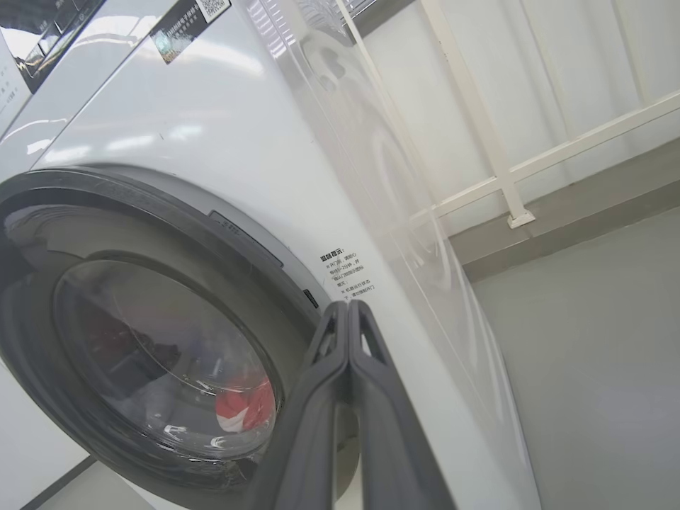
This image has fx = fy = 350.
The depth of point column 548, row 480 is 19.9 inches.
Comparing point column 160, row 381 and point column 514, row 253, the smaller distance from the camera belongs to point column 160, row 381.
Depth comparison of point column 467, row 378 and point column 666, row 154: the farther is point column 666, row 154.
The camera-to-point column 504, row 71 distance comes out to 42.0 inches.
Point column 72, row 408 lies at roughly 18.1 inches from the camera.
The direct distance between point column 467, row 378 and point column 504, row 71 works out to 40.9 inches.
